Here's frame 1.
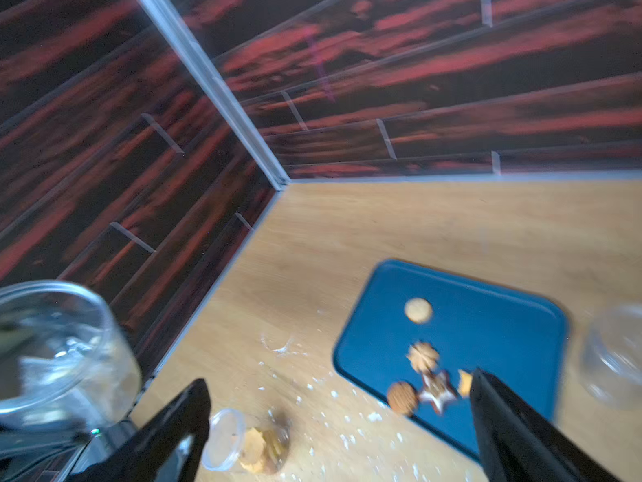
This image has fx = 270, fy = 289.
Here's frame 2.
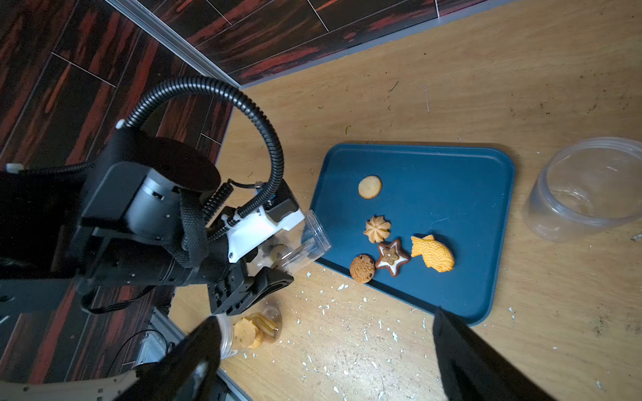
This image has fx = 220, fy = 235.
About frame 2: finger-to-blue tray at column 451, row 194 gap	297 millimetres
